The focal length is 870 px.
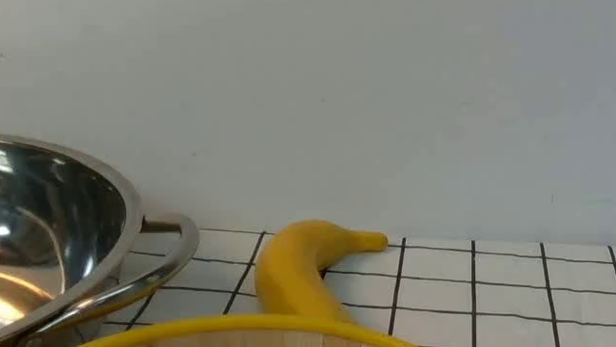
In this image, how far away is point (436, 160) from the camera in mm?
586

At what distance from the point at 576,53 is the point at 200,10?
0.239 meters

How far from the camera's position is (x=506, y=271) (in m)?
0.565

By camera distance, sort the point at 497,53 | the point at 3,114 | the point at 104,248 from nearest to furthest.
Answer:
the point at 104,248
the point at 497,53
the point at 3,114

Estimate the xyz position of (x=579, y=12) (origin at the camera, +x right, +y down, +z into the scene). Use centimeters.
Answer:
(17.0, -10.1, 53.7)

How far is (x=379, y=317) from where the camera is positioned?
51.3 cm

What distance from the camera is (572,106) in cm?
56.1

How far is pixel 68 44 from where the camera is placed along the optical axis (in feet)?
1.920

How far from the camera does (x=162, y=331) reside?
0.394 m

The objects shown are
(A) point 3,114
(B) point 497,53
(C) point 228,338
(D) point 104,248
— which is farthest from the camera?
(A) point 3,114

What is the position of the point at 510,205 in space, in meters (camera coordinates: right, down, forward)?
(0.139, 0.022, 0.593)

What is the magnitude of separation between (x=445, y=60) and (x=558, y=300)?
16.9 cm

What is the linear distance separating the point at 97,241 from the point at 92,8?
0.513 feet

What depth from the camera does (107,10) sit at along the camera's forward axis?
57.4 centimetres

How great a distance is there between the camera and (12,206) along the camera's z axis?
573 mm

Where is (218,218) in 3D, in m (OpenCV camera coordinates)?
(-0.062, 0.031, 0.620)

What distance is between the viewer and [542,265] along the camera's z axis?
0.573 m

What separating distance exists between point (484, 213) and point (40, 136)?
0.991ft

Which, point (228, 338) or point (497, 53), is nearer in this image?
point (228, 338)

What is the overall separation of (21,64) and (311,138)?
0.623 feet

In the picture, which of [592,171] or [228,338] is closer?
[228,338]

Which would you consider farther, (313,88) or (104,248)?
(313,88)

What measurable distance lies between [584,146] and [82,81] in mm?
332
